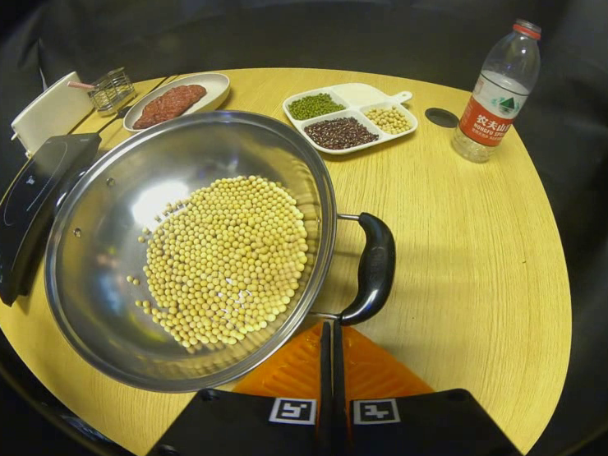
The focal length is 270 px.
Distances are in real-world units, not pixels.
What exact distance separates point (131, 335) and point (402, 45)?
64.0 cm

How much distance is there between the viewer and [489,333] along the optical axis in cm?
16.6

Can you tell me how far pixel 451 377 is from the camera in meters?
0.152

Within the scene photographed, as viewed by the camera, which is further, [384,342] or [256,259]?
[256,259]

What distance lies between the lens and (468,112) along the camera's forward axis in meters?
0.243

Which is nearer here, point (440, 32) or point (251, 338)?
point (251, 338)

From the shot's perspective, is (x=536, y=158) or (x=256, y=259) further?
(x=536, y=158)

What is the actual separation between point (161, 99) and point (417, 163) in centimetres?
45.4

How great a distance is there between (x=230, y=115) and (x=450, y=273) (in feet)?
0.884

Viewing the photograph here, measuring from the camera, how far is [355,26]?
362 millimetres

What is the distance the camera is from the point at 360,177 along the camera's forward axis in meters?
0.278

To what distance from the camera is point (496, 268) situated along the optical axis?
200mm

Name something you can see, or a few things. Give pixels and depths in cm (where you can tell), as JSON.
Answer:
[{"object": "water bottle", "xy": [495, 103]}, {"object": "desk", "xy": [462, 260], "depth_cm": 21.0}, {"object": "divided dish", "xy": [347, 120], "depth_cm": 32.7}, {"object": "induction cooktop", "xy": [27, 218]}]

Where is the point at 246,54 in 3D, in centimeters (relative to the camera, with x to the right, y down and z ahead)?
(-14.7, -44.3, 47.3)

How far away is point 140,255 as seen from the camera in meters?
0.233

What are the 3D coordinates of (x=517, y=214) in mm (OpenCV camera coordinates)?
(243, -14, 231)

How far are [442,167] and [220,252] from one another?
0.270 m

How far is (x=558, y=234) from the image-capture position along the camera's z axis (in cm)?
20.8
